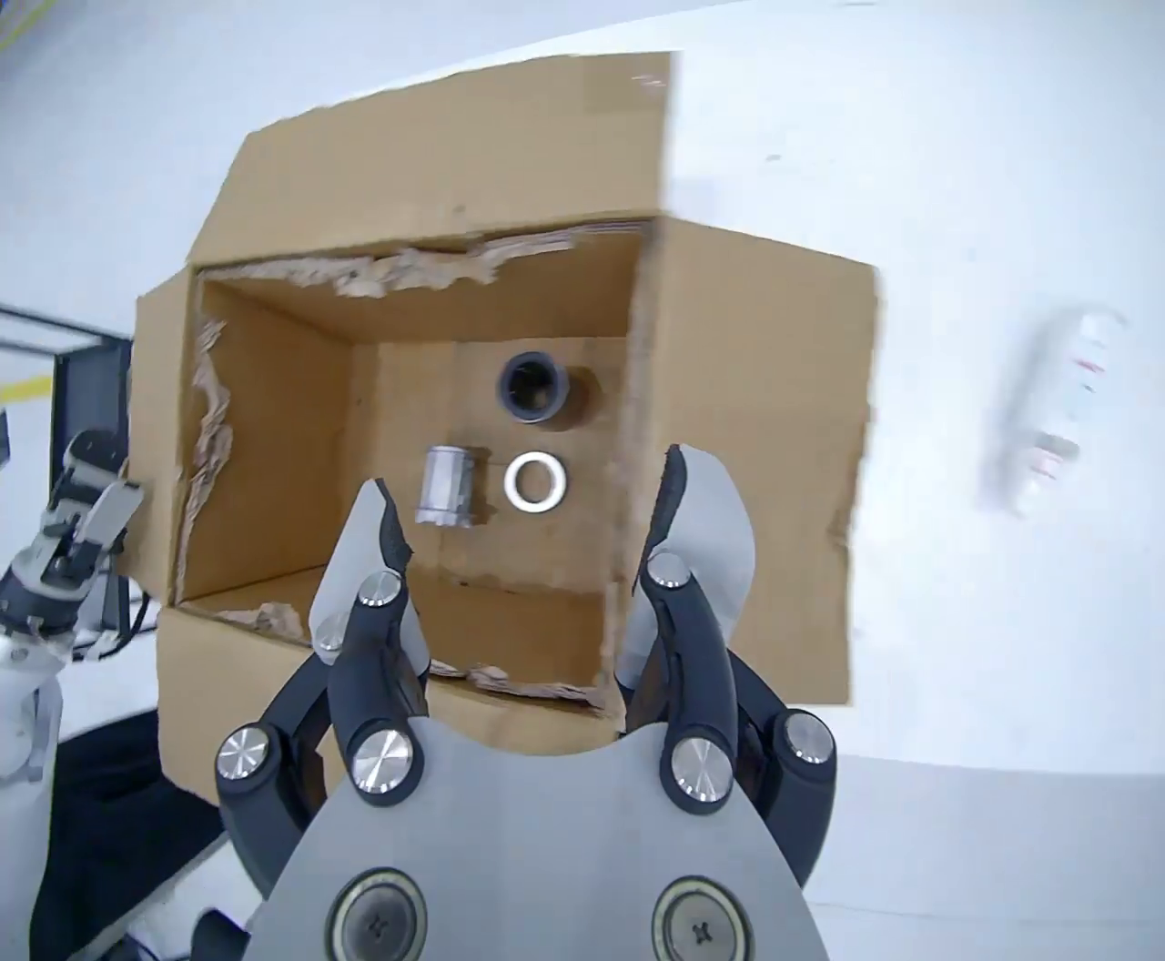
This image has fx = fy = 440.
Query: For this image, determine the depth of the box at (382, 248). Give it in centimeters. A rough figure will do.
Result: 24
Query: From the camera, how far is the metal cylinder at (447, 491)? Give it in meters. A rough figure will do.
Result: 0.36
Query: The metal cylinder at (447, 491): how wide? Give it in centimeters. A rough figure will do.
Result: 4
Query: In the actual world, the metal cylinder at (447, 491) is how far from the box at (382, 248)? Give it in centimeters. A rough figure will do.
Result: 18
